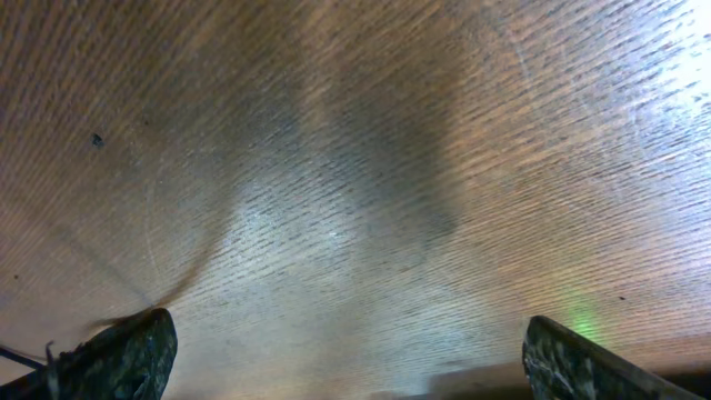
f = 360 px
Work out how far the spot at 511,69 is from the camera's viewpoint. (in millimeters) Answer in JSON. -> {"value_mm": 83}
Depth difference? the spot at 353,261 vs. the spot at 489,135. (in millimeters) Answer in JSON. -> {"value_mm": 45}
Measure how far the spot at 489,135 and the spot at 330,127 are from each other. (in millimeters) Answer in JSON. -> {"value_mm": 43}
